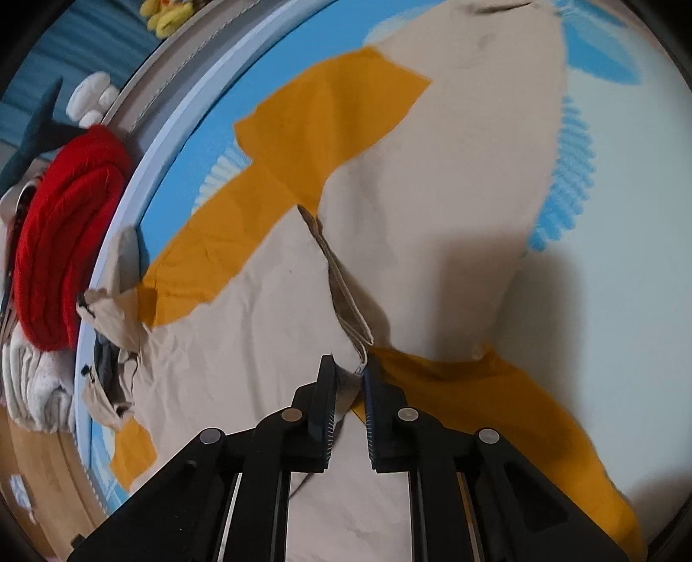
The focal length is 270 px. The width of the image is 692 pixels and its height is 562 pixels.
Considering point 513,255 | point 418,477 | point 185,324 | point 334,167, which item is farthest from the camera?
point 185,324

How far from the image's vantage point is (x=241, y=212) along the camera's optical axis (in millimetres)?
210

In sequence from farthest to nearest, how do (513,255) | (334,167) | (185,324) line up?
(185,324) > (334,167) > (513,255)

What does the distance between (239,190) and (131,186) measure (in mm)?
371

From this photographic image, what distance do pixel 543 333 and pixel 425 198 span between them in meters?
0.110

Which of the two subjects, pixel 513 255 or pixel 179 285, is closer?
pixel 513 255

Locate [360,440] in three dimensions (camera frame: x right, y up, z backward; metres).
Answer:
(0.008, -0.087, -0.141)

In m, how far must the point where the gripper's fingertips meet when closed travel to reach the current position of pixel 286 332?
0.054

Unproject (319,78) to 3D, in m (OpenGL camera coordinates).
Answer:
(-0.022, 0.173, -0.164)

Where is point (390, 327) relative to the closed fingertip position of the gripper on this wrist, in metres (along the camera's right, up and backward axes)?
(0.024, 0.017, -0.022)

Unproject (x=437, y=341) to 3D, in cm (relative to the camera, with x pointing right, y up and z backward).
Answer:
(4.9, -2.7, -13.9)

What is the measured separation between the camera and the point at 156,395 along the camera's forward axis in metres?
0.229

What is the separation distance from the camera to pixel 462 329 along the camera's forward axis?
13.6 centimetres

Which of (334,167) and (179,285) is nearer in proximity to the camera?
(334,167)

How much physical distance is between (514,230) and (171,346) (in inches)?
12.31

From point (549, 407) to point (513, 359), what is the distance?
0.120 ft

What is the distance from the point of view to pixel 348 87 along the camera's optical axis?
0.544ft

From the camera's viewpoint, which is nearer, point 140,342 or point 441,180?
point 441,180

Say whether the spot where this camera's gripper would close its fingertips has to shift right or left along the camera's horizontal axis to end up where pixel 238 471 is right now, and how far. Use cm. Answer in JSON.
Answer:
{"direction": "left", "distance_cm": 3.4}

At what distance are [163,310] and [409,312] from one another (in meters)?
0.259

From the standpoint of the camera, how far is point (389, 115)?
17.0 centimetres

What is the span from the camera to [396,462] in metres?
0.065

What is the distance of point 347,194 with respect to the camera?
0.545 ft

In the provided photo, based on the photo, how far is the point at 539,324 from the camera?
124 mm

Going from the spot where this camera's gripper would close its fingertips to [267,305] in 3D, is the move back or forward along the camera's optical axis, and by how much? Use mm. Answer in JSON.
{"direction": "forward", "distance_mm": 49}

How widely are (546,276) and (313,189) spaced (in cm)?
16.6

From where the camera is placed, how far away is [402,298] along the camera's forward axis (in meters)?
0.152
